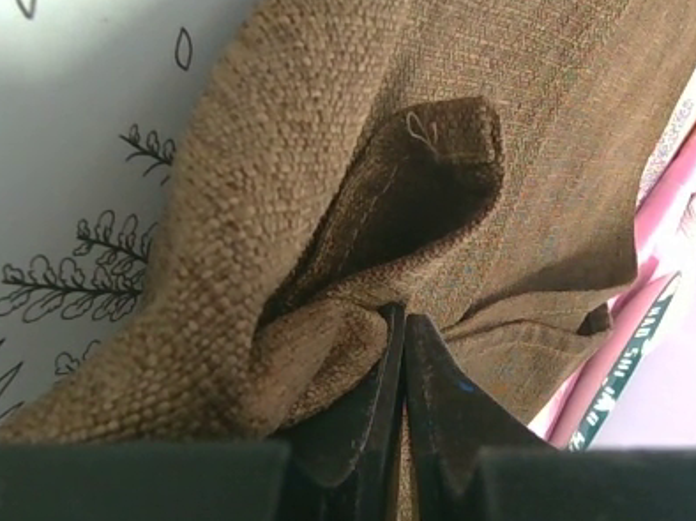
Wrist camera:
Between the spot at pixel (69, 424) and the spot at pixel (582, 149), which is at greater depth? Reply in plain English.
the spot at pixel (582, 149)
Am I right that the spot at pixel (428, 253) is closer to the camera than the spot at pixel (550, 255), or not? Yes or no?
yes
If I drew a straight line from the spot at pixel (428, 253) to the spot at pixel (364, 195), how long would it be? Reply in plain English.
It comes to 21 millimeters.
